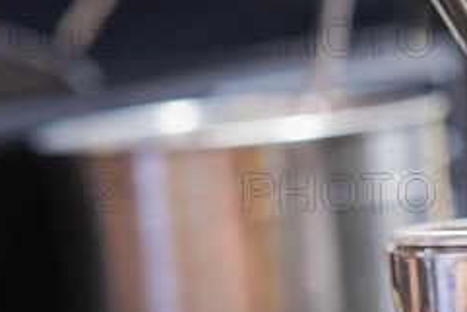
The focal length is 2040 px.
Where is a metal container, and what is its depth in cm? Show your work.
Position in the image: (239, 223)
Edge pixels: (72, 270), (444, 169)
Apparent span = √((444 - 72)² + (270 - 169)²) = 385 px
Actual span ≈ 13.5 cm
Distance from the camera = focal length · actual span / apparent span = 2040 · 13.5 / 385 = 71.5 cm
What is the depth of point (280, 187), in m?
0.700
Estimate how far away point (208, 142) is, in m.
0.708
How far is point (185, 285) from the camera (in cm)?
71.8
